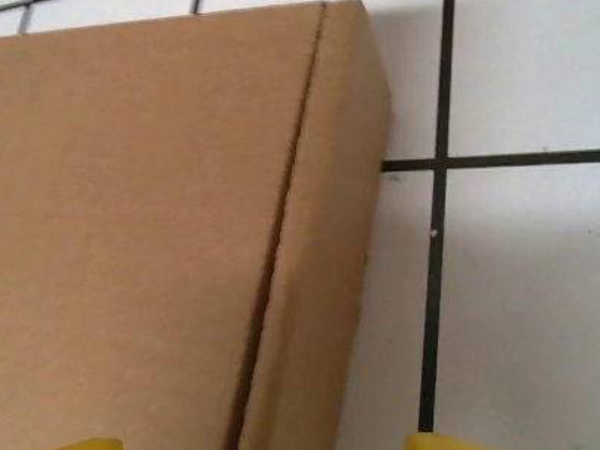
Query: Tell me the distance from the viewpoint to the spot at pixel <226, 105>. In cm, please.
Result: Roughly 14.8 cm.
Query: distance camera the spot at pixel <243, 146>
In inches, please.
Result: Roughly 5.6 in.
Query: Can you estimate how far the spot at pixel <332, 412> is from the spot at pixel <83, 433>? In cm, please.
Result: Roughly 6.5 cm.
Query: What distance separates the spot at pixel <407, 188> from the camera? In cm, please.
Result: Roughly 18.0 cm.
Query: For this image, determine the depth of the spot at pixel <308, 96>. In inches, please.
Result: Roughly 5.6 in.
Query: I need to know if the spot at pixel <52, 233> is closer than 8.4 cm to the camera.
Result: No.
